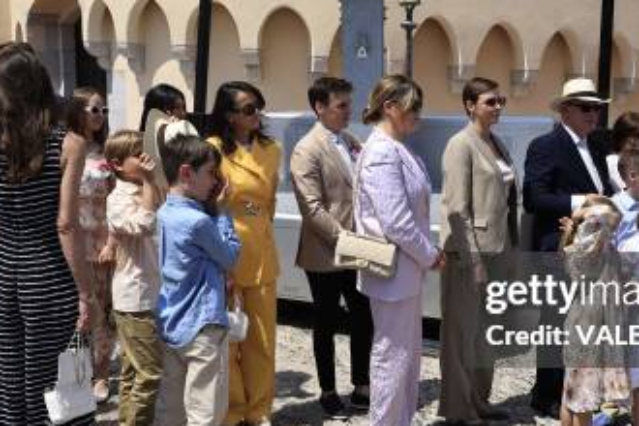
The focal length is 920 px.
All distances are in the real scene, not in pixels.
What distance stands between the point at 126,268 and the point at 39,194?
2.65 ft

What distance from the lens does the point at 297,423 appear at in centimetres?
470

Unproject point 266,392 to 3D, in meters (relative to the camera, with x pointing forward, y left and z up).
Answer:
(4.52, 0.26, -0.87)

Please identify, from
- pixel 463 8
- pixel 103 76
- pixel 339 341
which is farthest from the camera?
pixel 103 76

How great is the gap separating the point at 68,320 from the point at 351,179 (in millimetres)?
1782

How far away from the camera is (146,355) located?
12.9 ft

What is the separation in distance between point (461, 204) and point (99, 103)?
2016mm

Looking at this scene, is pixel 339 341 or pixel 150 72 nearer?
pixel 339 341

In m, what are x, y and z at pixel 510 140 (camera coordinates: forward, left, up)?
(6.77, -1.41, 0.54)

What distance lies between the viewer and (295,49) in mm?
14751

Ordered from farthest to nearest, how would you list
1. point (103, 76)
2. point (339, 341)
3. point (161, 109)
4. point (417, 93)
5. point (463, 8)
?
point (103, 76) → point (463, 8) → point (339, 341) → point (161, 109) → point (417, 93)

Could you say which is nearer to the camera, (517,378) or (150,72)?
(517,378)

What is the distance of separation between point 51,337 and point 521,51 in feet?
40.8

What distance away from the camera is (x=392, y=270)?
410cm

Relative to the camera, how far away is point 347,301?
16.0 ft

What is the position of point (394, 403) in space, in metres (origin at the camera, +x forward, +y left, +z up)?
(4.20, -0.34, -0.86)

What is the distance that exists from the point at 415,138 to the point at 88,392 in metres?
4.07

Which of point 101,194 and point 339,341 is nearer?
point 101,194

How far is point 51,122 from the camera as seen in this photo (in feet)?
11.0

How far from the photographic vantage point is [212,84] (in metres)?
15.9

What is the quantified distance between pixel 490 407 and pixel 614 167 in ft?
4.62

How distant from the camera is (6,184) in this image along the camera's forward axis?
11.0ft

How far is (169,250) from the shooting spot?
12.0 feet
